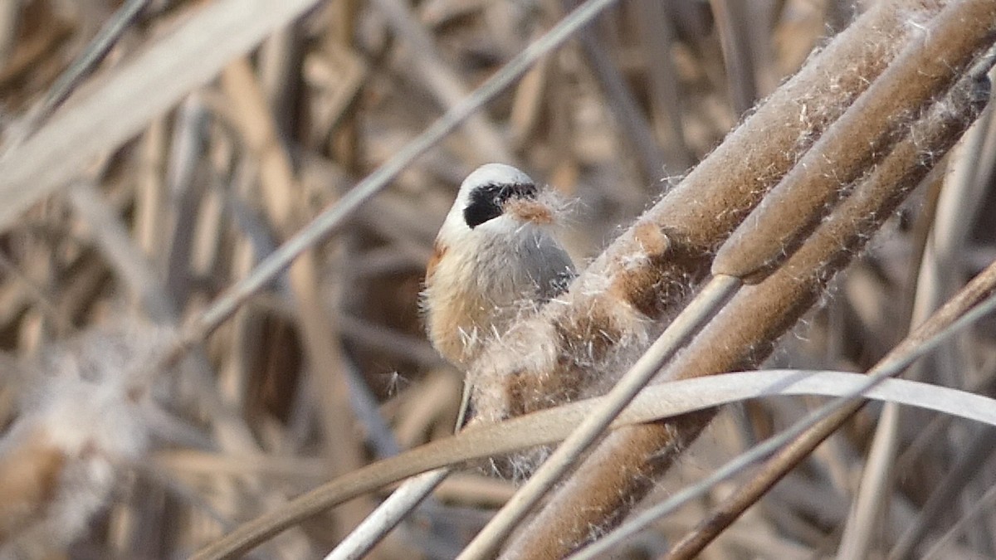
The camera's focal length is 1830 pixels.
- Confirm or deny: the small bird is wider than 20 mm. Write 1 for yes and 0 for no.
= 1
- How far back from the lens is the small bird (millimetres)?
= 532
